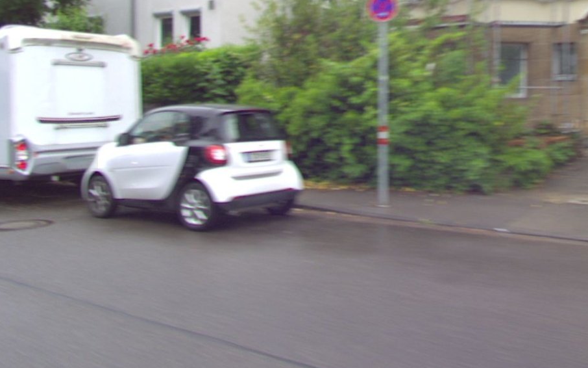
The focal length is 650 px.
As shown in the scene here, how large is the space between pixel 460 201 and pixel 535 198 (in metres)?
1.08

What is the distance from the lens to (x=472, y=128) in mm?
9757

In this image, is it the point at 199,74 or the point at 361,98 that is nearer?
the point at 361,98

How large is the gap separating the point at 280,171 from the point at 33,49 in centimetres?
446

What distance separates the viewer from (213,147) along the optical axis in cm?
810

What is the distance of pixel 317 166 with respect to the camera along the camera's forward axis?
11729 mm

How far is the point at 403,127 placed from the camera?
391 inches

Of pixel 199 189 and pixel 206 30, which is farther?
pixel 206 30

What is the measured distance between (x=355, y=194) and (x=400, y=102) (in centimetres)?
162

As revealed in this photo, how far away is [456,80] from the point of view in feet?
33.3

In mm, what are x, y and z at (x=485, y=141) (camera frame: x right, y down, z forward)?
(3113, -653, 10181)

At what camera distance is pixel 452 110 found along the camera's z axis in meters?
9.74

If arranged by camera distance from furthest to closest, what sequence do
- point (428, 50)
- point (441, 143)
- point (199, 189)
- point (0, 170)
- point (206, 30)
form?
point (206, 30), point (428, 50), point (0, 170), point (441, 143), point (199, 189)

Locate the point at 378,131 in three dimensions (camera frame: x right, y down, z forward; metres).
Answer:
(1.18, -0.70, 8.95)

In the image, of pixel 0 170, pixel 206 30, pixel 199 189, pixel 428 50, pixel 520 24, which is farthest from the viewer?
pixel 206 30

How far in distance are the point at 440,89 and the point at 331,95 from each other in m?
1.84

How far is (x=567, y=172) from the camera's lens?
11.4 metres

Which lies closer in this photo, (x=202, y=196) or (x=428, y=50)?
(x=202, y=196)

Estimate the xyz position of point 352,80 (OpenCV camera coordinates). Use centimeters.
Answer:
(97, -165, 1056)

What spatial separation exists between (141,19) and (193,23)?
78.4 inches

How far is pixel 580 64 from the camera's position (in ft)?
46.2

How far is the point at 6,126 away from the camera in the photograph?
10.3 metres

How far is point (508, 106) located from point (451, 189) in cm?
179
